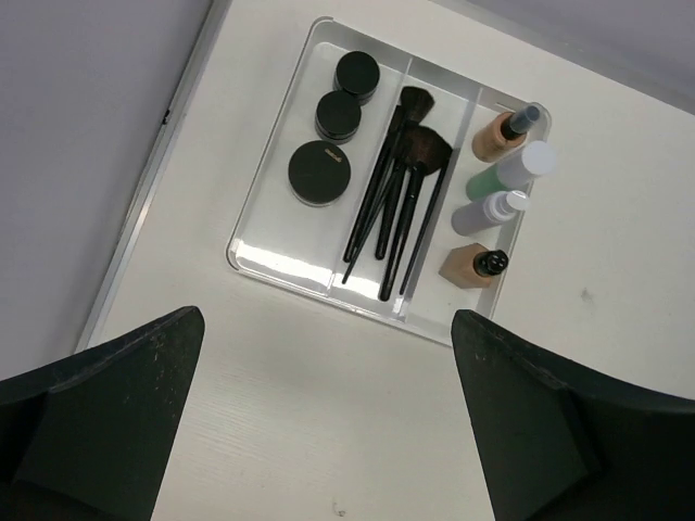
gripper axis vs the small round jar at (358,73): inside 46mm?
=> No.
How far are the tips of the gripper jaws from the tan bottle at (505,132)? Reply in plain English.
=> It measures 342mm.
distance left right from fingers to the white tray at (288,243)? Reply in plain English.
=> Should be 52mm to the left.
